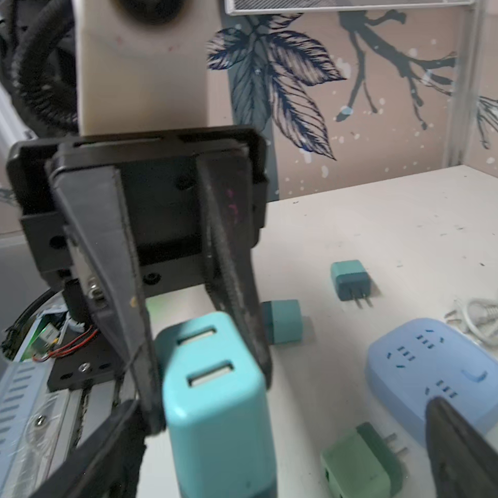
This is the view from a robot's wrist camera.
The light blue plug at x=216, y=409 is, relative to the gripper in this image, on the left.
toward the teal plug at x=351, y=279, the camera-relative depth direction for the light blue plug at x=216, y=409: farther
To reach the teal plug at x=351, y=279, the light blue plug at x=216, y=409 would have to move horizontally in the image, toward the right.
